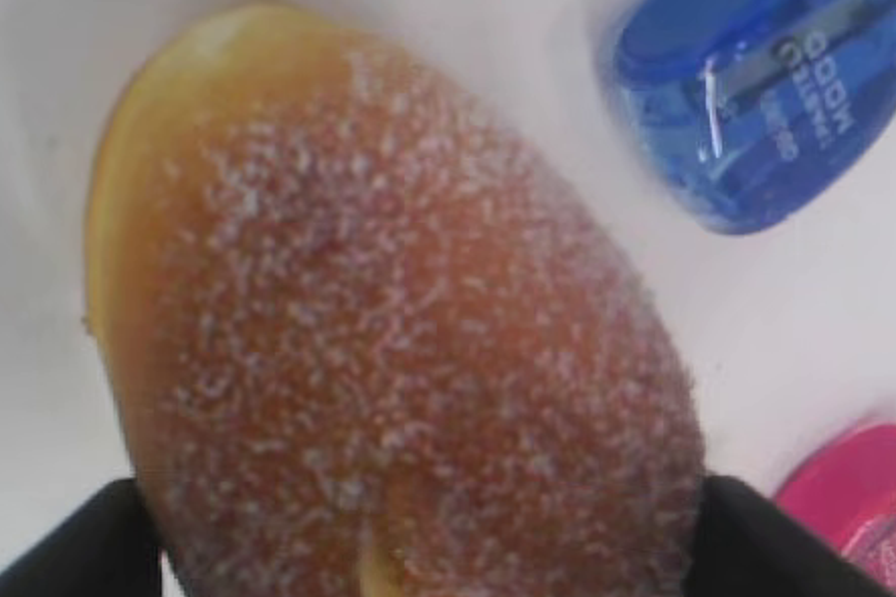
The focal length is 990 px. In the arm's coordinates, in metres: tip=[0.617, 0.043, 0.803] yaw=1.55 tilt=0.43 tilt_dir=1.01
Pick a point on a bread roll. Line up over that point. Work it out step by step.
Bread roll: at (395, 442)
Where the gripper would land: (425, 549)
Error right in the image ≈ -0.008 m
Error up in the image ≈ 0.028 m
Image right, in the arm's axes = (cos(yaw), sin(yaw)) = (cos(1.55), sin(1.55)) = (0.021, 1.000)
Image up, in the arm's axes = (-sin(yaw), cos(yaw)) = (-1.000, 0.021)
Move = error right × image right + error up × image up = -0.008 × (0.021, 1.000) + 0.028 × (-1.000, 0.021) = (-0.028, -0.007) m
Goal = tip + move = (0.617, 0.043) + (-0.028, -0.007) = (0.589, 0.036) m
Distance to move = √((-0.028)² + (-0.007)²) = 0.029 m
Lined up to begin with (within 0.02 m)? 0.029 ≥ 0.02, so no
